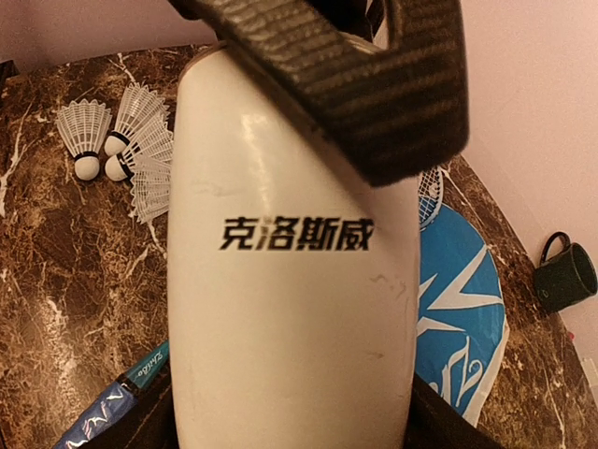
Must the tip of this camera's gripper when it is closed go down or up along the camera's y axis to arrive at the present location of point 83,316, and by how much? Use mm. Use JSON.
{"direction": "down", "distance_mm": 24}

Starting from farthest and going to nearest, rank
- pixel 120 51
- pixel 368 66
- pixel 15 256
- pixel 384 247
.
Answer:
pixel 120 51, pixel 15 256, pixel 384 247, pixel 368 66

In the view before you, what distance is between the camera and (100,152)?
302mm

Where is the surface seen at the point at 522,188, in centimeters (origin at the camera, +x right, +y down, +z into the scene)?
(39.8, -6.3, 44.7)

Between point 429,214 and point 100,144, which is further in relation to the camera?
point 429,214

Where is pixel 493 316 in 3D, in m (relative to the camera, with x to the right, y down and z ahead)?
(0.237, 0.106, 0.311)

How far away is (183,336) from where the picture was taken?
5.8 cm

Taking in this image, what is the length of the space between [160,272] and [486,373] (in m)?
0.34

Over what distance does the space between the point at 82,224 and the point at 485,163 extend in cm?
61.0

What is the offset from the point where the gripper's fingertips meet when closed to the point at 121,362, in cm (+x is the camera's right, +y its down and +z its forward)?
(-13.4, 5.6, 11.9)

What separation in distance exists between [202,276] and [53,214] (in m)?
0.29

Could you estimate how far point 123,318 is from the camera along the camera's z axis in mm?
231

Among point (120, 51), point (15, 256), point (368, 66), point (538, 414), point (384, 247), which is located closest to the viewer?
point (368, 66)

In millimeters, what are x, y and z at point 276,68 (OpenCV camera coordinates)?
(-2, -18, 34)

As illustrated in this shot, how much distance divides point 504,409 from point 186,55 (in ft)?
2.17

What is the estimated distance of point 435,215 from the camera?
368 mm

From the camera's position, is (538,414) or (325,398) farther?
(538,414)

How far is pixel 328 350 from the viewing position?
5.2 cm

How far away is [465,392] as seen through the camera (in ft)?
0.84

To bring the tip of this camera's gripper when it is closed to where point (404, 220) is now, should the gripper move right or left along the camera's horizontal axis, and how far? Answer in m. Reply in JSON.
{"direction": "right", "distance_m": 0.022}

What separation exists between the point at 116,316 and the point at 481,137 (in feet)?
1.98

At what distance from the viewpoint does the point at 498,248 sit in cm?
41.6

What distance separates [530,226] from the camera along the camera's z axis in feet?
1.47

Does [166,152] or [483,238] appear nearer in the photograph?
[166,152]

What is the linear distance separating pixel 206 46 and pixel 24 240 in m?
0.41

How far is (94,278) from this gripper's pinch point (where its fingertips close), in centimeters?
22.3

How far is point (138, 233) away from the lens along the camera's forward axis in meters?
0.27
